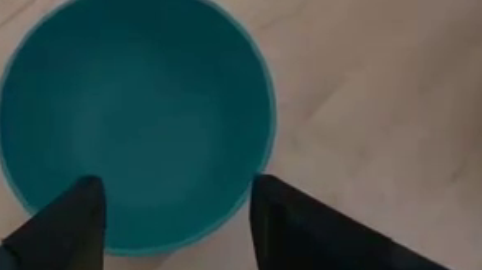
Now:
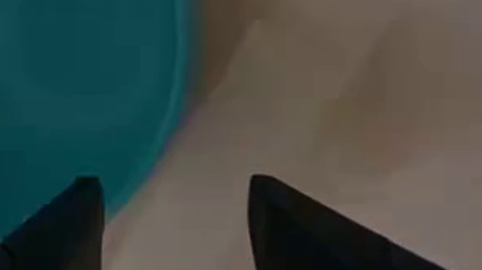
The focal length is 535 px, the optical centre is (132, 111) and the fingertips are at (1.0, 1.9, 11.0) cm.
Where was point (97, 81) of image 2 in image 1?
[149, 180]
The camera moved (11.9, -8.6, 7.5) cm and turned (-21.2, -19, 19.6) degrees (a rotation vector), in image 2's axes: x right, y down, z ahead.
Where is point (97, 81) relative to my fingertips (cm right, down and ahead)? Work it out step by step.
Same point in image 1: (149, 180)
Lens distortion: small
With the camera's turn undone = (149, 180) rotated by (21.2, 19, -19.6) degrees = (326, -65)
Parallax in x = 326 - 97 = 229 px
Pixels from centre = 326 - 132 = 194 px
Depth = (focal length * move right - pixels from centre * move ahead) / parallax = (535 * 11.9 - 194 * 7.5) / 229 = (6366.5 - 1455) / 229 = 4911.5 / 229 = 21.4 cm
Right of the camera = (x - centre x) * depth / focal length = (97 - 132) * 21.4 / 535 = -1.4 cm
Down from the camera = (y - centre y) * depth / focal length = (81 - 111) * 21.4 / 535 = -1.2 cm
From the fingertips = (right, down, depth) - fingertips = (-1.4, -1.2, 21.4) - (1.0, 1.9, 11.0) = (-2.4, -3.1, 10.4) cm
Between the fingers? no
